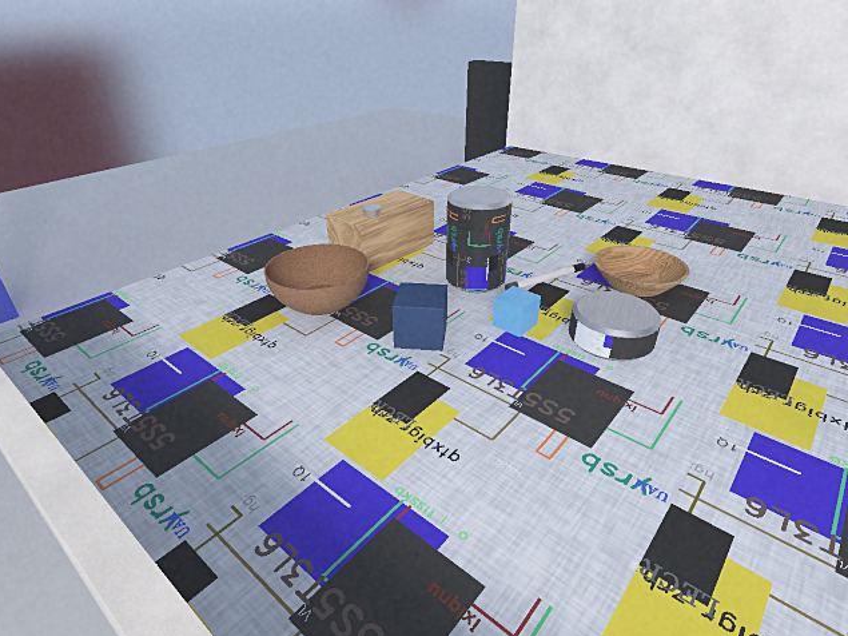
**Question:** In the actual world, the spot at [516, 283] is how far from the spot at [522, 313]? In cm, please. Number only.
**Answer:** 10

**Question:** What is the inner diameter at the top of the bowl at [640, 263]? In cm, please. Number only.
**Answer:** 10

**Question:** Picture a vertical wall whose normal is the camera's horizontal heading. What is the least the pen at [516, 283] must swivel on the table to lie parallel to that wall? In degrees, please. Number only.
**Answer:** 28

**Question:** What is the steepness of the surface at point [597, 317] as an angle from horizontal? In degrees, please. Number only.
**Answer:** 1

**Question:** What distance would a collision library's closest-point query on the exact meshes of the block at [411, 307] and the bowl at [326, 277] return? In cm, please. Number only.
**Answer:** 5

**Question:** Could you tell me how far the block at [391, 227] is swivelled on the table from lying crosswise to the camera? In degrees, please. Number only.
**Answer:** 46

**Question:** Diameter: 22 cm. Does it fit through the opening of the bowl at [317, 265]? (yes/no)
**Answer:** no

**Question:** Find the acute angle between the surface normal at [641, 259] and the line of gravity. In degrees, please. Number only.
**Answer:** 51

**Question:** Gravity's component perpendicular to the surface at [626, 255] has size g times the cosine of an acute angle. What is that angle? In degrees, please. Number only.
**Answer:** 52

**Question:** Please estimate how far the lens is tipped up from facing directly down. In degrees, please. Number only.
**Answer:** 58

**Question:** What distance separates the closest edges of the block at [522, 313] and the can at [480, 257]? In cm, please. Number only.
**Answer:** 5

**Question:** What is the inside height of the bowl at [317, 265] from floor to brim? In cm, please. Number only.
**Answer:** 4

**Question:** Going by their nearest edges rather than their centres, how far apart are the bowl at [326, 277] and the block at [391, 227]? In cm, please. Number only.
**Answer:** 2

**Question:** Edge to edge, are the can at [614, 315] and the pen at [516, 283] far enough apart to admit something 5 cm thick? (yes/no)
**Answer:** yes

